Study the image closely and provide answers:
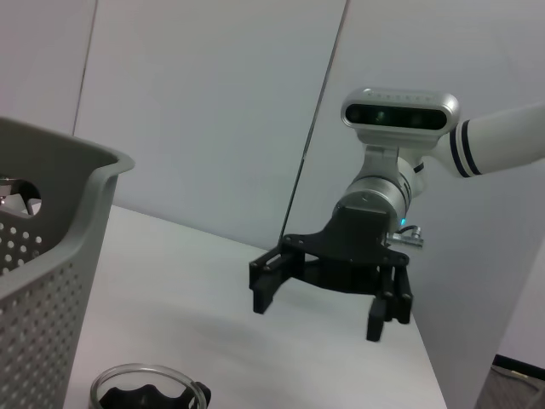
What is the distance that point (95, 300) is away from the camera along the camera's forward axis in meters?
0.549

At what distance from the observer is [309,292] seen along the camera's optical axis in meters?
0.728

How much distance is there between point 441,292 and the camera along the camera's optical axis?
84.6 centimetres

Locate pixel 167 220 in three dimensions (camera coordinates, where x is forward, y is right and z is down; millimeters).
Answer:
(896, -172, 21)

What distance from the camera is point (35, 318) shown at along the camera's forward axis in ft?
0.823

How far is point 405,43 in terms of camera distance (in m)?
0.785

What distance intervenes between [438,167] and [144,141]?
18.85 inches

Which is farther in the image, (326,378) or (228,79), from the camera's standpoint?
(228,79)

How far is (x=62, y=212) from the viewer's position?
349 mm

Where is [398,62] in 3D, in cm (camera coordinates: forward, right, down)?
(79.2, 19.9, -22.1)

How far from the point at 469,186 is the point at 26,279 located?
729 millimetres

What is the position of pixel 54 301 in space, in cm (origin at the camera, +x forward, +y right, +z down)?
(26.8, -10.9, 4.8)

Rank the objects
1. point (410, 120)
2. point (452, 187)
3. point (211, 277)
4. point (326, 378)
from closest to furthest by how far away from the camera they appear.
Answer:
point (410, 120) → point (326, 378) → point (211, 277) → point (452, 187)

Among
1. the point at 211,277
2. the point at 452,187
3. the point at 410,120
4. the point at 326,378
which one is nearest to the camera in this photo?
the point at 410,120

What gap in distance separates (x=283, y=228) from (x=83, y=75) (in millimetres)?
418

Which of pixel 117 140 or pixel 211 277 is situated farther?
pixel 117 140

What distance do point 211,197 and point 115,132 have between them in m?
0.195

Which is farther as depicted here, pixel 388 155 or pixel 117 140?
pixel 117 140

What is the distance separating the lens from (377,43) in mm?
791

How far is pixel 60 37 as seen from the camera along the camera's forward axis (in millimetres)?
840

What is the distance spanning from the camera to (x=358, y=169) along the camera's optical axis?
832mm

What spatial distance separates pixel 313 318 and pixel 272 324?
0.229 feet

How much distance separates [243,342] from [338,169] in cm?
38.3
